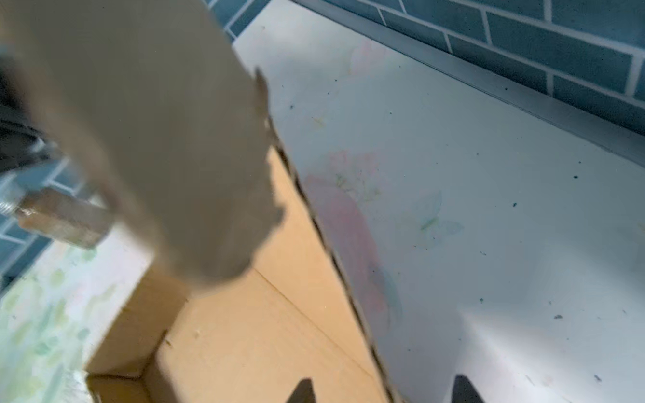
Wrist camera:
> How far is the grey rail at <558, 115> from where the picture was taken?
244 mm.
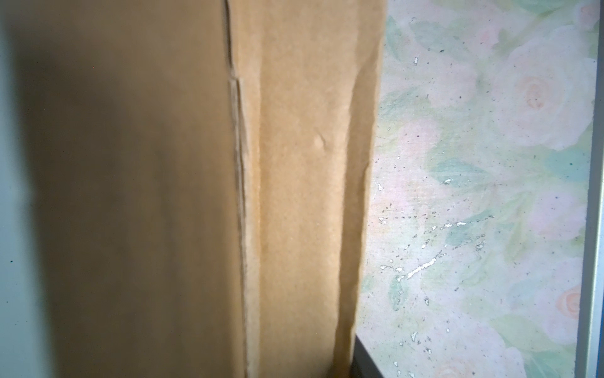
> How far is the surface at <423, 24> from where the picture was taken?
198 mm.
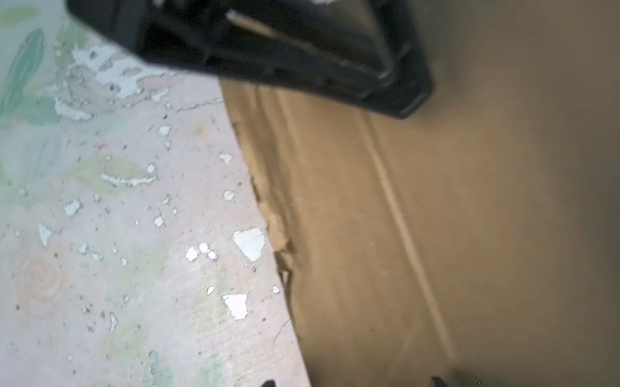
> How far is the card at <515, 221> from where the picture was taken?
101 mm.
